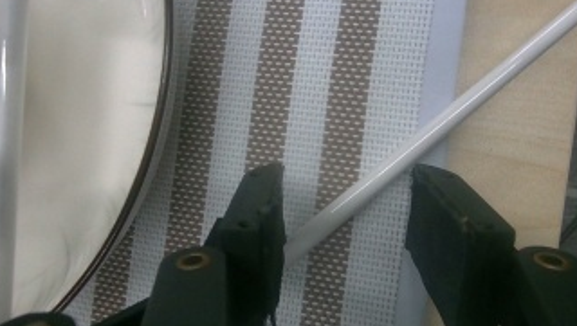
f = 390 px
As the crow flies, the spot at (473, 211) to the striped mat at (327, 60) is 64 millimeters.
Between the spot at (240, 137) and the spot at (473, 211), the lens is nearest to the spot at (473, 211).
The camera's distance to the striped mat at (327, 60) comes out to 116 millimeters.
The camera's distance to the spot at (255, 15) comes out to 122 millimeters.
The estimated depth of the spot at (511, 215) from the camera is 120 millimeters.
